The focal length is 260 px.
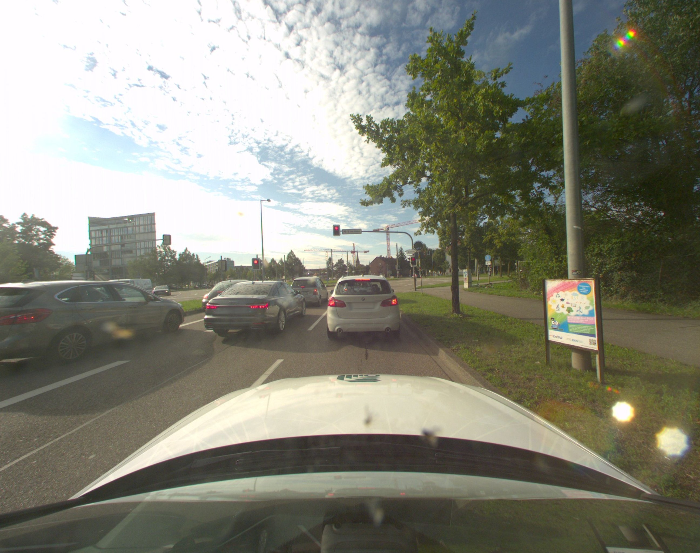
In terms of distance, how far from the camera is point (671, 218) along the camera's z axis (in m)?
7.23

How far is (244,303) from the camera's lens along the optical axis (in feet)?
21.2

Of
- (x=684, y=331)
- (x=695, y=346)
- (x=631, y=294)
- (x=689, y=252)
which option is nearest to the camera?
(x=695, y=346)

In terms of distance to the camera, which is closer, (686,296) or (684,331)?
(684,331)

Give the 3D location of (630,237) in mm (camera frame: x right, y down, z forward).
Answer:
(8083, -1088, 7675)

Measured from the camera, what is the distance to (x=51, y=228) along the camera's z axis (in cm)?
5094

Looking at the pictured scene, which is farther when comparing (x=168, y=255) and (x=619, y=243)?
(x=168, y=255)

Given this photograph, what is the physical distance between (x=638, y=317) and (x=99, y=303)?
12377mm

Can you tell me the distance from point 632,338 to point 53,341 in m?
10.5

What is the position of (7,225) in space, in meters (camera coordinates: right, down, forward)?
(-65.91, -9.30, 49.71)

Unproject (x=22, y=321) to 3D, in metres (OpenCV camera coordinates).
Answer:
(-5.54, 0.77, 4.37)

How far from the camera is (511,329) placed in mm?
6124

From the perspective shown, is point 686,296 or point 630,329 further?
point 686,296

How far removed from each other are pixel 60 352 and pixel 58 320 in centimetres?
57

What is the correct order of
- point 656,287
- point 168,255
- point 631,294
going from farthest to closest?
point 168,255 → point 631,294 → point 656,287

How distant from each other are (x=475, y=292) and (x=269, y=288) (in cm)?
1463

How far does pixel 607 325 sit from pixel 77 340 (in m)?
11.1

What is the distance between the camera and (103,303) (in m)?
5.71

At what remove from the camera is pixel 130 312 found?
6232 millimetres

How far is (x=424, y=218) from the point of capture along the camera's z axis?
10263 millimetres

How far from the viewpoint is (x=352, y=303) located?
18.9 ft

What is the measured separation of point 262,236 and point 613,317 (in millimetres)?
26542

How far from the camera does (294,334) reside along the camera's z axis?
23.2ft
